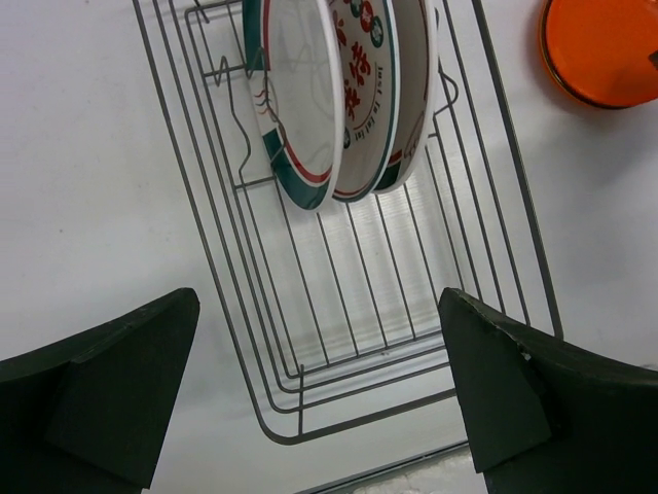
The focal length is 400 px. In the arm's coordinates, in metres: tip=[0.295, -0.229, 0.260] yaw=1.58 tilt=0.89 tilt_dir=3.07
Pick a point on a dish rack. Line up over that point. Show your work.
Dish rack: at (330, 293)
Going straight down, the gripper lands at: (303, 270)
Gap right in the image ≈ 0.027 m
Gap up in the image ≈ -0.024 m
Image right, in the arm's axes = (cos(yaw), sin(yaw)) = (cos(1.58), sin(1.58)) = (-0.009, 1.000)
Image up, in the arm's axes = (-sin(yaw), cos(yaw)) = (-1.000, -0.009)
Move = gap right × image right + gap up × image up = 0.027 × (-0.009, 1.000) + (-0.024) × (-1.000, -0.009) = (0.024, 0.027) m
Target = tip + move = (0.295, -0.229) + (0.024, 0.027) = (0.319, -0.202) m
Distance to move = √(0.024² + 0.027²) = 0.036 m
Lined up before moving (within 0.02 m)? 0.036 ≥ 0.02, so no
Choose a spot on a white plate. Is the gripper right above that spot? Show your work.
White plate: at (291, 48)
Going straight down, the gripper lands at: (303, 270)
Gap right in the image ≈ -0.009 m
Gap up in the image ≈ 0.168 m
Image right, in the arm's axes = (cos(yaw), sin(yaw)) = (cos(1.58), sin(1.58)) = (-0.009, 1.000)
Image up, in the arm's axes = (-sin(yaw), cos(yaw)) = (-1.000, -0.009)
Move = gap right × image right + gap up × image up = -0.009 × (-0.009, 1.000) + 0.168 × (-1.000, -0.009) = (-0.168, -0.011) m
Target = tip + move = (0.295, -0.229) + (-0.168, -0.011) = (0.127, -0.240) m
Distance to move = √((-0.168)² + (-0.011)²) = 0.168 m
Lined up (within 0.02 m)? 0.168 ≥ 0.02, so no
